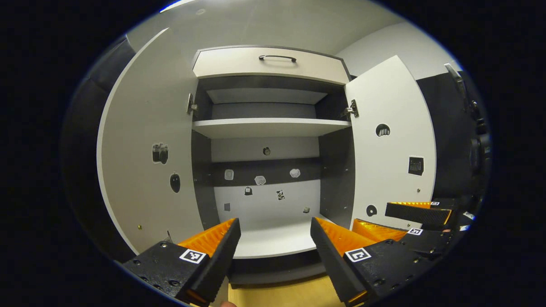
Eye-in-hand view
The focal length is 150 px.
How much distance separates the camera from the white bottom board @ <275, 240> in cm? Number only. 43.6
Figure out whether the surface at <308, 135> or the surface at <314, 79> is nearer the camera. surface at <314, 79>
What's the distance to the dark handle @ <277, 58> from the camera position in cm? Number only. 35.7
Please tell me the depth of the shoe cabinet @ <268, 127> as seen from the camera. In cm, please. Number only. 40.8
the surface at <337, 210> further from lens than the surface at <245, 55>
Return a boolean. true
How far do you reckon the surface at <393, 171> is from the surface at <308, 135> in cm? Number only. 40.3
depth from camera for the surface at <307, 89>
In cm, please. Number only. 44.5
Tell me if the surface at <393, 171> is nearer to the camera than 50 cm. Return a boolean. true
